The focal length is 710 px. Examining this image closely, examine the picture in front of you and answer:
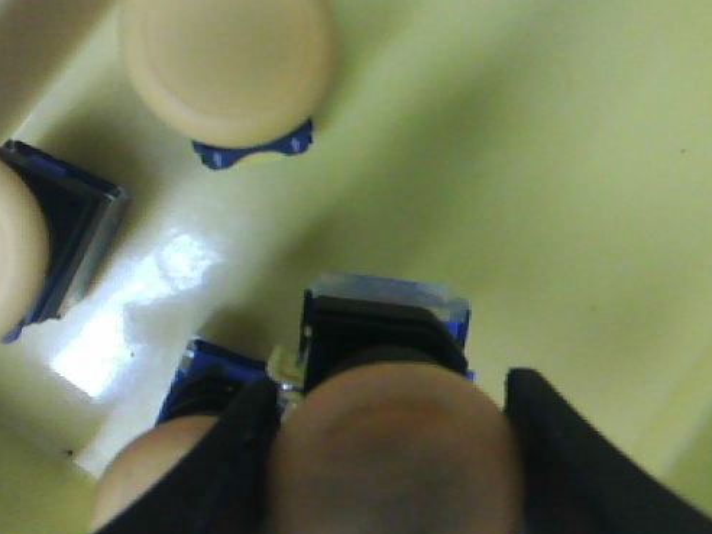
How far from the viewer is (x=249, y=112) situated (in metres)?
0.131

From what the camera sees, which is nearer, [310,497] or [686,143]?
[310,497]

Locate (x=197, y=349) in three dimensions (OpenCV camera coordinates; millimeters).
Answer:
(-42, 22, 194)

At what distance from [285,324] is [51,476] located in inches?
2.92

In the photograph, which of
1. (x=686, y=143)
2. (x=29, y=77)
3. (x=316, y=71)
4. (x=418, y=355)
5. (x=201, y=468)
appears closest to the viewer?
(x=201, y=468)

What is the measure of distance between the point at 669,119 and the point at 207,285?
0.495 feet

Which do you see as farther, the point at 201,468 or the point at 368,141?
the point at 368,141

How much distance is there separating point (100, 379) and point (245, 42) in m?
0.117

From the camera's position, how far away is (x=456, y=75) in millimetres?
211

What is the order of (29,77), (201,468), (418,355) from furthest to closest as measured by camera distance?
(29,77), (418,355), (201,468)

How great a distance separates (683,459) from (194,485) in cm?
19.5

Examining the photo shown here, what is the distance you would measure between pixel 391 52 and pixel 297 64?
0.273ft

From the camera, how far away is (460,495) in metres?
0.093

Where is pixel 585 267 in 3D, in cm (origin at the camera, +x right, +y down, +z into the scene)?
(7.2, 0.0, 22.1)

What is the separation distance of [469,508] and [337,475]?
18mm

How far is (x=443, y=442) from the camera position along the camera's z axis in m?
0.093

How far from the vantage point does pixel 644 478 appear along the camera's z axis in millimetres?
81

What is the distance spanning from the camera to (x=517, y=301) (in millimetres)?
220

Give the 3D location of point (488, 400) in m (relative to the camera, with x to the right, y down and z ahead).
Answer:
(0.019, 0.019, 0.100)

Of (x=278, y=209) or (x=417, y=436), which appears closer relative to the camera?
(x=417, y=436)

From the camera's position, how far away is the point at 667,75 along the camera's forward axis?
0.718 feet

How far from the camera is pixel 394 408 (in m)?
0.093

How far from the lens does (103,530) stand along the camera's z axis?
7.6 cm
